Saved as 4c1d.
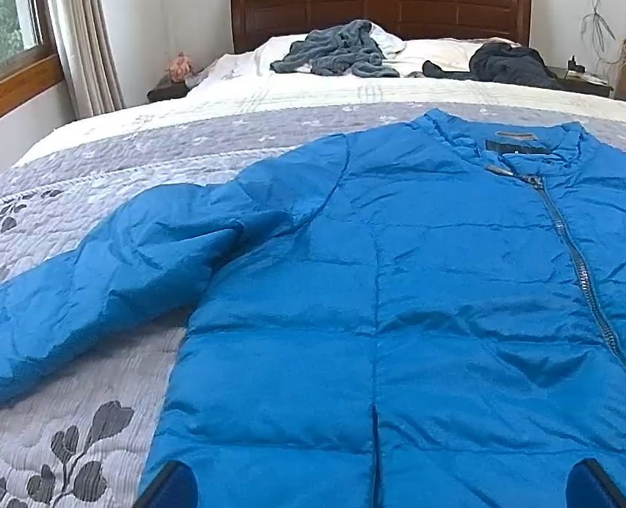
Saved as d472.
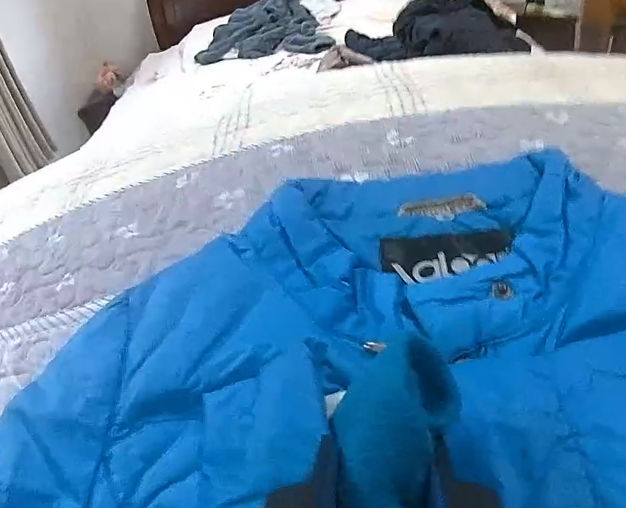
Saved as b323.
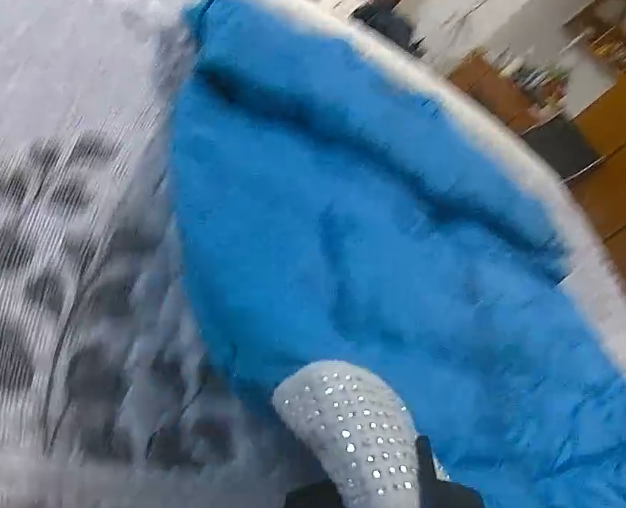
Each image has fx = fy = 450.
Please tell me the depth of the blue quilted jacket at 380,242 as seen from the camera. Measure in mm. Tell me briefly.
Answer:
It's roughly 275mm from the lens.
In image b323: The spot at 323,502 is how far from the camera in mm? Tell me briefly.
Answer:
87mm from the camera.
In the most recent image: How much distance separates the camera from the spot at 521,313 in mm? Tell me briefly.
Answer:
It's about 328mm away.
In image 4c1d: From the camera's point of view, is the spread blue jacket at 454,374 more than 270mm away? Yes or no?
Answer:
no
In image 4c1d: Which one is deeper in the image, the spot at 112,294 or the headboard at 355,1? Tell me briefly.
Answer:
My answer is the headboard at 355,1.
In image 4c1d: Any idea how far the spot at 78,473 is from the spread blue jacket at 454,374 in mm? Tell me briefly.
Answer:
Straight line: 187mm.
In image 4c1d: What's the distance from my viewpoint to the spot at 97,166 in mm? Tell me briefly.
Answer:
It's 517mm away.
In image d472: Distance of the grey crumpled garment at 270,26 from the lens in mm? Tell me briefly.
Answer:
1907mm from the camera.
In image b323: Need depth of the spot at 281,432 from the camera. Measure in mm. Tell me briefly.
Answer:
About 183mm from the camera.
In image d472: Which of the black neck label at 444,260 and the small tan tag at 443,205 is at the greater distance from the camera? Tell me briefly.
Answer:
The small tan tag is further.
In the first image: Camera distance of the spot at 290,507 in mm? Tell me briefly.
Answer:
Somewhere near 140mm.
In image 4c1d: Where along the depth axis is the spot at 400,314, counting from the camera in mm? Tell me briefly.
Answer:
The camera is 214mm from the spot at 400,314.
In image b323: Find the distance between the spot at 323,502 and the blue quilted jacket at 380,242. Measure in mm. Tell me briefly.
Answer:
I'd say 202mm.
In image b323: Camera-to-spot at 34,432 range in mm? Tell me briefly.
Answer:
About 127mm from the camera.
